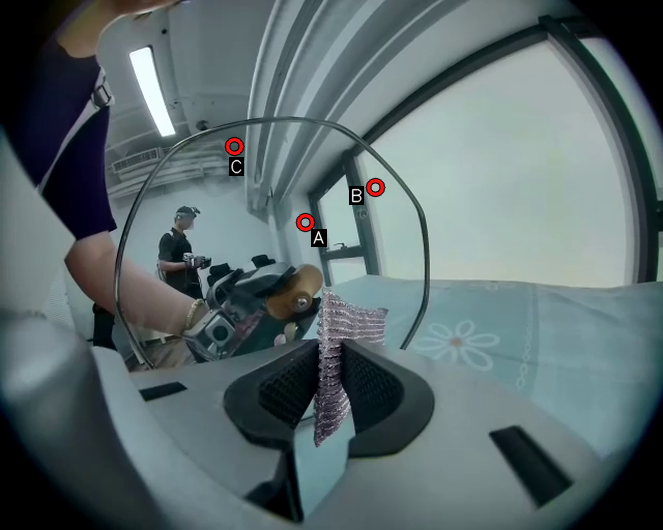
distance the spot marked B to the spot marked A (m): 1.18
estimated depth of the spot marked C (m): 2.18
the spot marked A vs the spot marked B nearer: spot marked B
